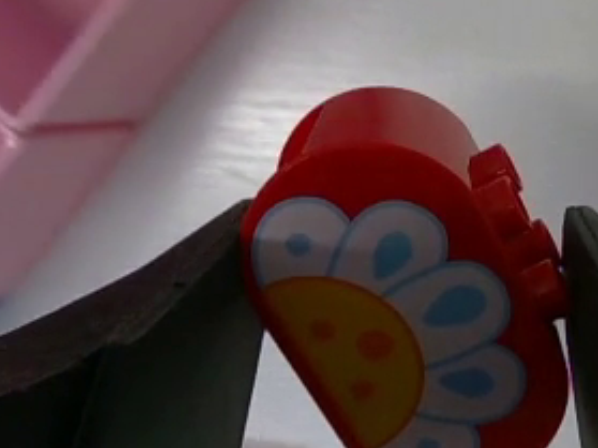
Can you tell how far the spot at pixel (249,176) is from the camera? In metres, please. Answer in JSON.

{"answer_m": 0.279}

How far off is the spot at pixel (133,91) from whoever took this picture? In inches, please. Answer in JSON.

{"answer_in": 10.0}

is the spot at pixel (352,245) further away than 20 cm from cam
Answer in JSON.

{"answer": false}

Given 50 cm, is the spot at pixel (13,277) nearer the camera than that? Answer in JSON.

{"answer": true}

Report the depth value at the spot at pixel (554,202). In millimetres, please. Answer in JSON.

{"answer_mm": 257}

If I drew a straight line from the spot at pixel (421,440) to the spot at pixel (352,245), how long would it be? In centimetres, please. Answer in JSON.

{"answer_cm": 3.8}

